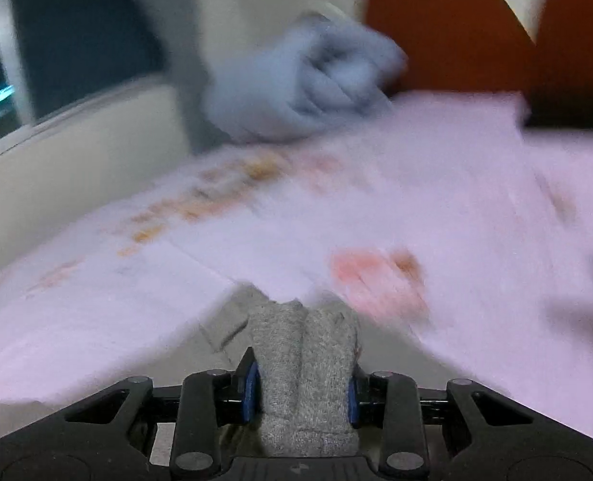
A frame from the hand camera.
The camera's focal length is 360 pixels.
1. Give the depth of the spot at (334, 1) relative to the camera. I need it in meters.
1.201 m
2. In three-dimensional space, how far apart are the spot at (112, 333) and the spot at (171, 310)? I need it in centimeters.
7.2 cm
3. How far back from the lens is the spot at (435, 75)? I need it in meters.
1.011 m
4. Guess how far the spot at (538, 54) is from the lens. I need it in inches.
27.9 in
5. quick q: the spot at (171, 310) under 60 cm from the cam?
yes
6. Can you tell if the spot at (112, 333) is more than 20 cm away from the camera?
yes
